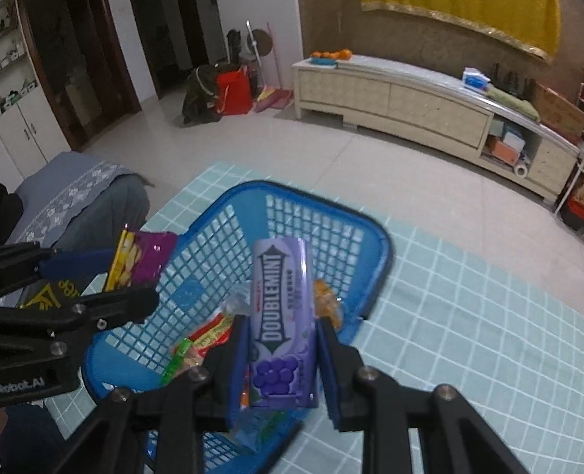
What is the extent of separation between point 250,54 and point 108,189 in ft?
5.242

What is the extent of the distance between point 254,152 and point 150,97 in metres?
1.886

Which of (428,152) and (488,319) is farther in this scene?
(428,152)

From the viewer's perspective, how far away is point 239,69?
5.036 ft

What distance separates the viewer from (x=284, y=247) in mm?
132

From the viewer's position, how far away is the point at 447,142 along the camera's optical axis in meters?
1.205

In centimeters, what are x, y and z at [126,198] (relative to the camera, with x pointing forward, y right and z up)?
(61.4, -44.3, 11.1)

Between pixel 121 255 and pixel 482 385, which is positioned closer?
pixel 121 255

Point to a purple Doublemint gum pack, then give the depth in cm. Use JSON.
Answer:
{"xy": [281, 325], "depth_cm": 11.2}

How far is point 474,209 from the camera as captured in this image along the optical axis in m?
1.018

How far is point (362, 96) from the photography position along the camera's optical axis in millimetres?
1288

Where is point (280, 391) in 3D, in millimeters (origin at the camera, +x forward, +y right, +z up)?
(98, -4, -64)

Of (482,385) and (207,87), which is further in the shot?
(207,87)

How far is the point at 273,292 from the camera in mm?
121

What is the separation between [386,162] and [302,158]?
1.396 feet

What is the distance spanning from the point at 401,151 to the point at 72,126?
11.406 feet

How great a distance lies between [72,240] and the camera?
48.9cm

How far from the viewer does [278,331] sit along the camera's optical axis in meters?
0.111
